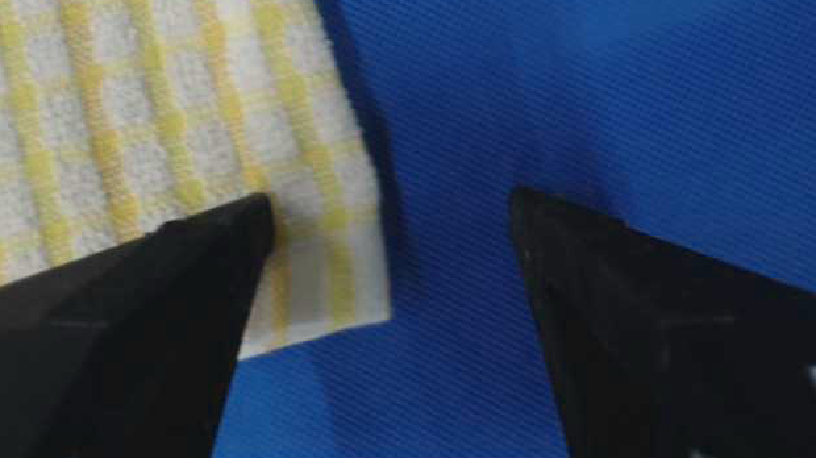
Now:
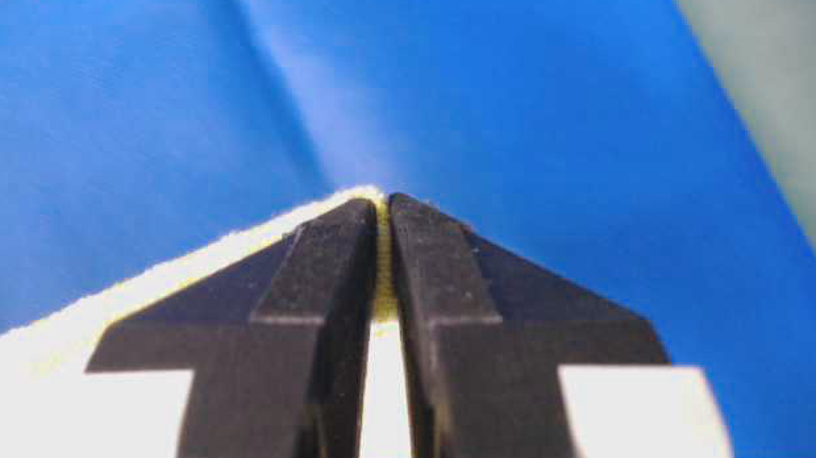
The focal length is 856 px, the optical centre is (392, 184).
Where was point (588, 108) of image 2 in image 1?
out of view
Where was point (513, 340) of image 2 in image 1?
on the gripper
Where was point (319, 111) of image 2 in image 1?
out of view
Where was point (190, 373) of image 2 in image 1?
moved
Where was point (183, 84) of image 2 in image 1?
out of view
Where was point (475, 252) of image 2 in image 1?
on the gripper
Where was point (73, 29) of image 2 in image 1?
out of view
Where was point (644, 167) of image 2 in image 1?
out of view
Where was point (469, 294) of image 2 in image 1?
on the gripper
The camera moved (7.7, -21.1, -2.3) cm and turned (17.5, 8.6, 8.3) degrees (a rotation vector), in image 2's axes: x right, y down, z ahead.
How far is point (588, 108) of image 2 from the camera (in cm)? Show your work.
Match in image 1: out of view, so can't triangulate
Depth ≈ 24.9 cm
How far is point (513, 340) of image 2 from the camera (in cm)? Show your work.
Match in image 1: it moves with the camera, so can't triangulate
Depth ≈ 8.2 cm
